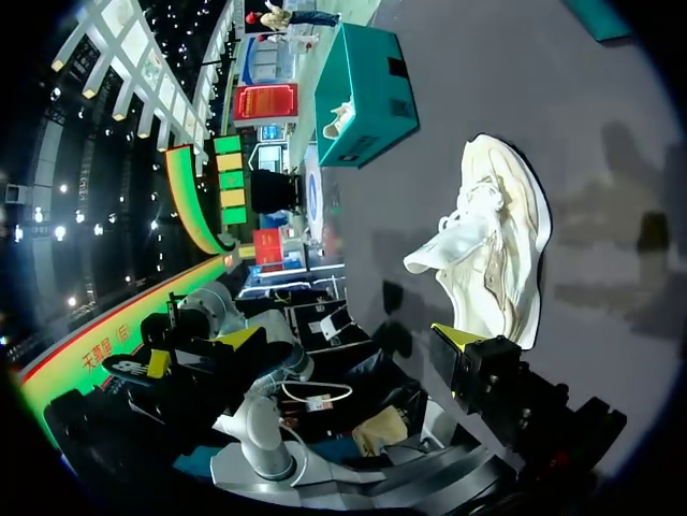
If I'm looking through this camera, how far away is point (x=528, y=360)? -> 0.212 meters.
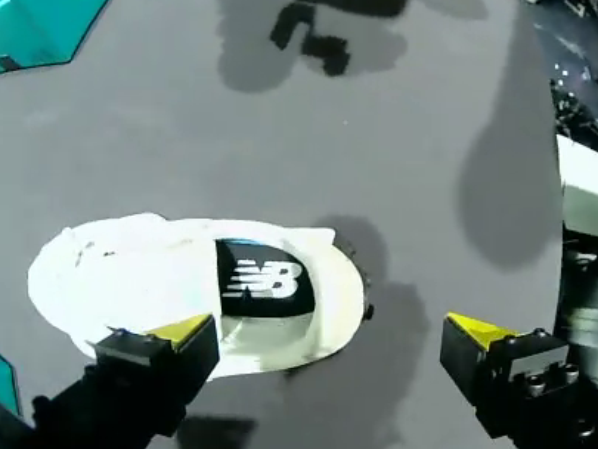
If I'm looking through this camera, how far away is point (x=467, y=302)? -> 0.248 meters.
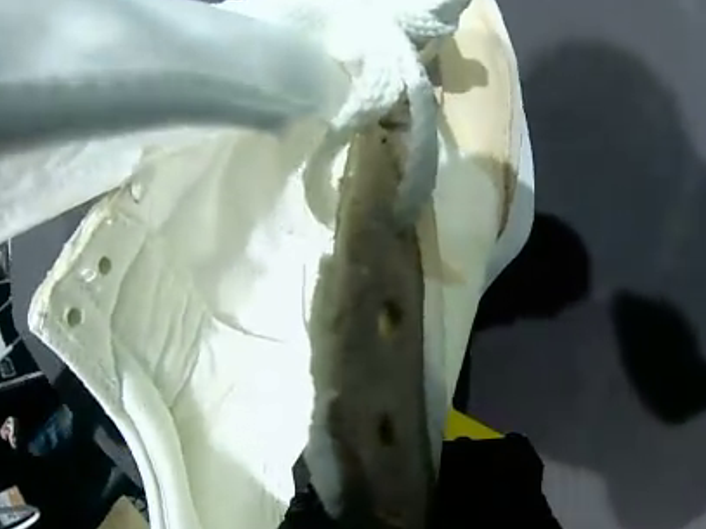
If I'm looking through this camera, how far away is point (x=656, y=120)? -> 0.136 meters.
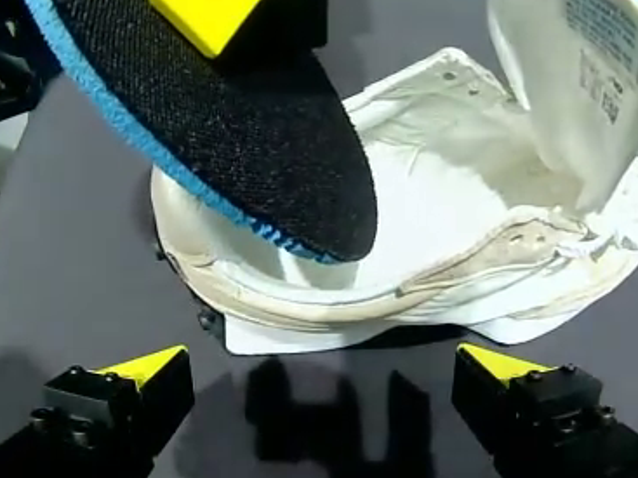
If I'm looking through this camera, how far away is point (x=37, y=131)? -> 0.279 meters.
